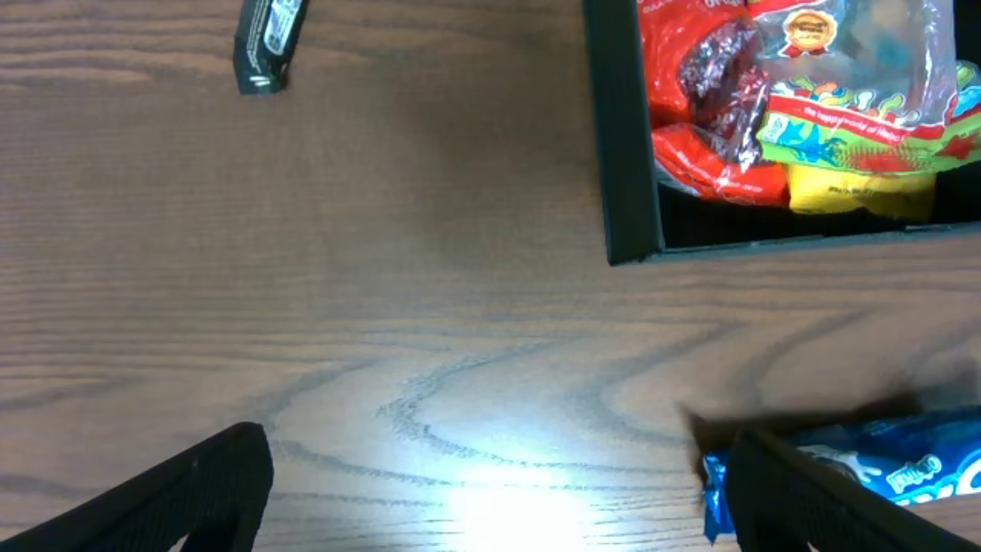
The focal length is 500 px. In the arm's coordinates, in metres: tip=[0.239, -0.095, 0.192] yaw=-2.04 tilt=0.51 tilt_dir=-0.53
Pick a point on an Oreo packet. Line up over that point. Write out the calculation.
Oreo packet: at (908, 457)
Spot straight below the gripper: (480, 353)
Error right in the image ≈ 0.227 m
Error up in the image ≈ -0.050 m
Image right, in the arm's axes = (cos(yaw), sin(yaw)) = (cos(-2.04), sin(-2.04)) = (-0.452, -0.892)
Image up, in the arm's axes = (-sin(yaw), cos(yaw)) = (0.892, -0.452)
Move = error right × image right + error up × image up = 0.227 × (-0.452, -0.892) + (-0.050) × (0.892, -0.452) = (-0.147, -0.180) m
New position = tip + move = (0.239, -0.095) + (-0.147, -0.180) = (0.092, -0.275) m
Length of the move = √((-0.147)² + (-0.180)²) = 0.232 m
Already lined up (within 0.02 m)? 0.232 ≥ 0.02, so no
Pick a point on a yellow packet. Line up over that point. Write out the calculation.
Yellow packet: at (830, 192)
Spot straight below the gripper: (480, 353)
Error right in the image ≈ 0.180 m
Error up in the image ≈ 0.089 m
Image right, in the arm's axes = (cos(yaw), sin(yaw)) = (cos(-2.04), sin(-2.04)) = (-0.452, -0.892)
Image up, in the arm's axes = (-sin(yaw), cos(yaw)) = (0.892, -0.452)
Move = error right × image right + error up × image up = 0.180 × (-0.452, -0.892) + 0.089 × (0.892, -0.452) = (-0.002, -0.201) m
New position = tip + move = (0.239, -0.095) + (-0.002, -0.201) = (0.237, -0.296) m
Length of the move = √((-0.002)² + (-0.201)²) = 0.201 m
Already lined up (within 0.02 m)? 0.201 ≥ 0.02, so no
